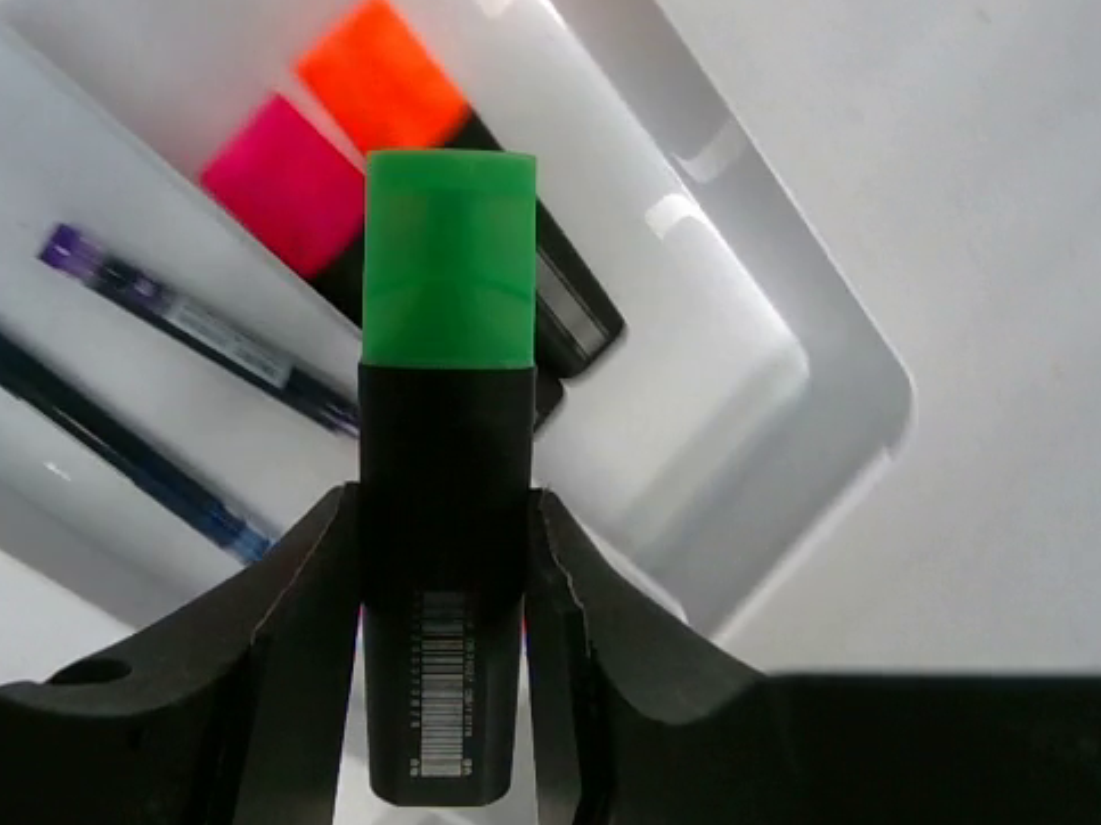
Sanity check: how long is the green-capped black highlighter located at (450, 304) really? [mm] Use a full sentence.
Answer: The longest visible dimension of the green-capped black highlighter located at (450, 304) is 102 mm.
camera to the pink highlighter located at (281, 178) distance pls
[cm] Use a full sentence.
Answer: The distance between the lens and the pink highlighter located at (281, 178) is 19.2 cm.
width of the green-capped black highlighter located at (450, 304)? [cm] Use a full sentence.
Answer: The estimated width of the green-capped black highlighter located at (450, 304) is 2.6 cm.
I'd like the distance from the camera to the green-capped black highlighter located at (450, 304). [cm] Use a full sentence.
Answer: The depth of the green-capped black highlighter located at (450, 304) is 12.7 cm.
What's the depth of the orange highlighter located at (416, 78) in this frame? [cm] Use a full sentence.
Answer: From where the picture was taken, the orange highlighter located at (416, 78) is about 19.9 cm away.
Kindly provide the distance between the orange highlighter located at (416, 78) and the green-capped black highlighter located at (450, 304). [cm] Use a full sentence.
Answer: The straight-line distance between the orange highlighter located at (416, 78) and the green-capped black highlighter located at (450, 304) is 9.4 cm.
